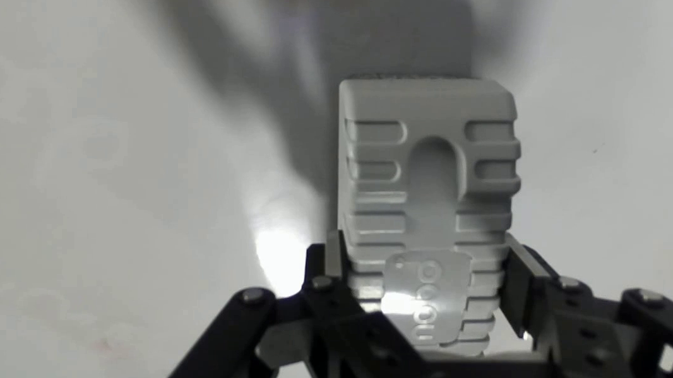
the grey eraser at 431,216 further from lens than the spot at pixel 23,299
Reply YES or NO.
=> NO.
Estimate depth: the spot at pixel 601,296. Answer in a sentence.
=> From the lens, the spot at pixel 601,296 is about 22.9 cm away.
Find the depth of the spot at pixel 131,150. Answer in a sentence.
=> The image puts the spot at pixel 131,150 at a depth of 16.6 cm.
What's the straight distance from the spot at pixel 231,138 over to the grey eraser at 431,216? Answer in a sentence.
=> The spot at pixel 231,138 and the grey eraser at 431,216 sit about 8.3 cm from each other.
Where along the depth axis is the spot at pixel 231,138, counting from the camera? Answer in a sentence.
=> The distance between the lens and the spot at pixel 231,138 is 17.0 cm.
